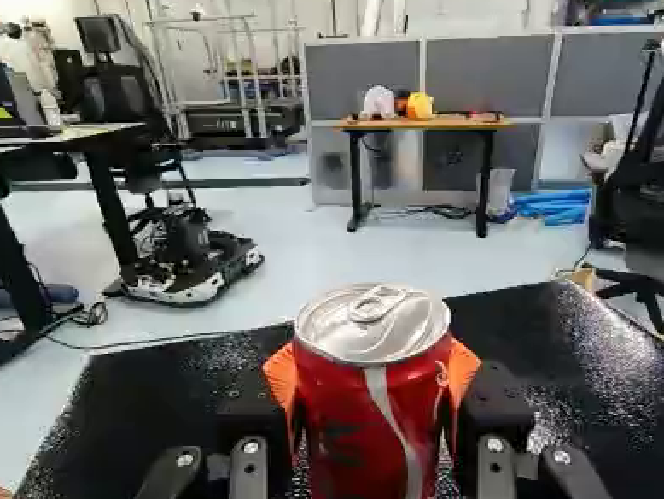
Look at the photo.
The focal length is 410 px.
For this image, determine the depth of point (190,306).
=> 204.2 centimeters
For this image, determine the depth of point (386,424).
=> 13.4 centimeters
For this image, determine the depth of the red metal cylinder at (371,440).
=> 13.6 centimeters
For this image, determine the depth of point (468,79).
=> 272.9 centimeters
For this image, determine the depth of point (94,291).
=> 228.2 centimeters
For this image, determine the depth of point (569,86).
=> 270.6 centimeters
